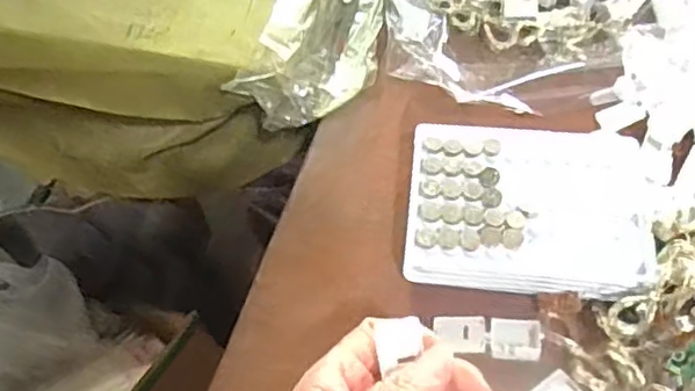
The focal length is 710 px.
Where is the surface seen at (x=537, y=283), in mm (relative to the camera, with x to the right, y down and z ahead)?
(102, 47, 383)

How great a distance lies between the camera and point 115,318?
0.794 metres

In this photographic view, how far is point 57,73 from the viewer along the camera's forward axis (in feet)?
1.662

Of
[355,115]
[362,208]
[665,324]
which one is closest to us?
[665,324]

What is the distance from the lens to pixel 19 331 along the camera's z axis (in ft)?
2.060

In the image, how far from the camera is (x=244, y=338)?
39.2 centimetres

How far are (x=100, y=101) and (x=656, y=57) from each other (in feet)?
1.296

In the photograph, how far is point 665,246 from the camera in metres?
0.369

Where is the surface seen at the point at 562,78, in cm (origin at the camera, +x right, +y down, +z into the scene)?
(14.8, -8.1, 48.4)

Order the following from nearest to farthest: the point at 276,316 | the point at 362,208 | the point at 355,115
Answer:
1. the point at 276,316
2. the point at 362,208
3. the point at 355,115

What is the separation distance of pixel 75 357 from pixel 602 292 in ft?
1.636

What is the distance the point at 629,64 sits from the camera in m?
0.490

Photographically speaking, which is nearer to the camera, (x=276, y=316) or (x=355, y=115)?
(x=276, y=316)

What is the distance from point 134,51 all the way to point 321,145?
0.473 feet

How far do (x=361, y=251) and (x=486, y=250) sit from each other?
3.12 inches

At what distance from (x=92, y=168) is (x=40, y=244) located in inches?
8.67

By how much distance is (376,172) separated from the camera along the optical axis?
464 mm

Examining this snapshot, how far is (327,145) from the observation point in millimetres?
476

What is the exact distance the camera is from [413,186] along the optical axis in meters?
0.408

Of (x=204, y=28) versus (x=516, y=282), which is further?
(x=204, y=28)

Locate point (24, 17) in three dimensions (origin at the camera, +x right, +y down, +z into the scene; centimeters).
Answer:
(-23.3, -12.9, 50.7)

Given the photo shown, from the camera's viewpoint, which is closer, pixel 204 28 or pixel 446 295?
pixel 446 295

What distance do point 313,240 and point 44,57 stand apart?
24.3 centimetres
